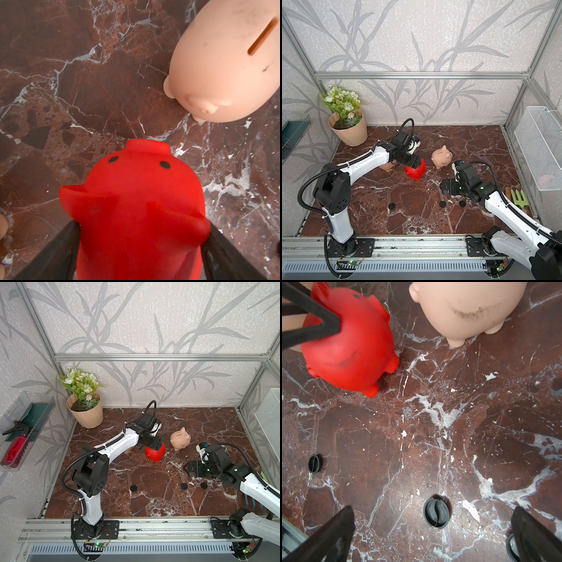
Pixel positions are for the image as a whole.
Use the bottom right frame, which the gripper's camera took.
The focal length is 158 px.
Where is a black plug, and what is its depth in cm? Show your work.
Location: (436, 513)
Edges: (425, 519), (447, 506)
Apparent size = √((447 - 425)² + (519 - 506)²) = 26 px
Real size ≈ 3.5 cm
Depth = focal length × real size / apparent size = 158 × 3.5 / 26 = 21.3 cm
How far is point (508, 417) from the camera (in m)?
0.189
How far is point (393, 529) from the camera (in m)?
0.232
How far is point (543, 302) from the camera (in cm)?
18.7
